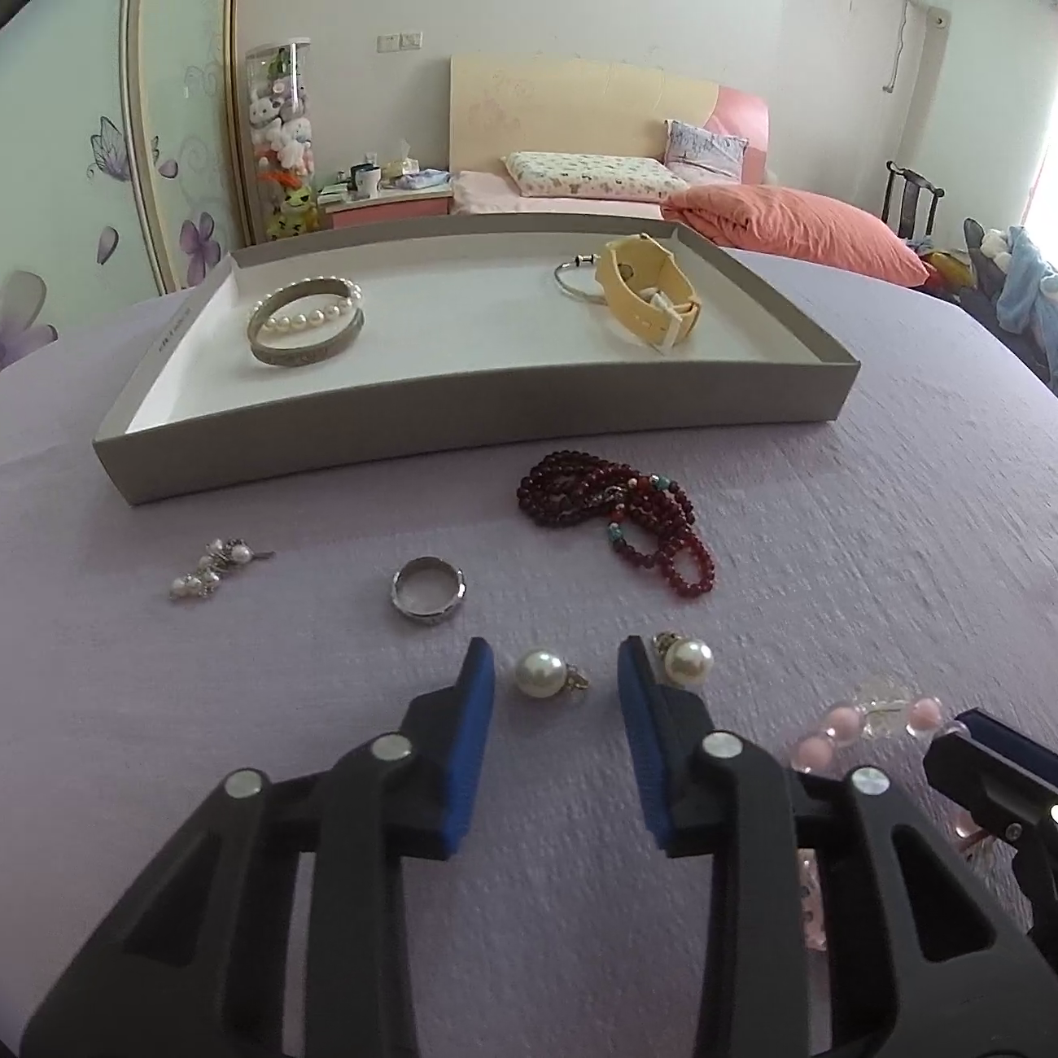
[request] Does moving the pearl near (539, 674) leftward, as the camera sees it, eat into the gap between it and the silver cuff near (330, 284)?
[a] no [b] yes
[reply] b
[request] True or false: from the camera, it is false that the silver cuff is right of the pearl?
[a] false [b] true
[reply] b
[request] Suppose someone insists the silver cuff is not closer to the camera than the pearl. Are they wrong or right?
[a] wrong [b] right
[reply] b
[request] If pixel size alone were used to judge real size, would that method underestimate or overestimate the silver cuff relative to the pearl?
[a] overestimate [b] underestimate
[reply] b
[request] If you cropped rows off the bottom of the photo one at a time, which of the pearl or the silver cuff would disappear first?
[a] the silver cuff [b] the pearl
[reply] b
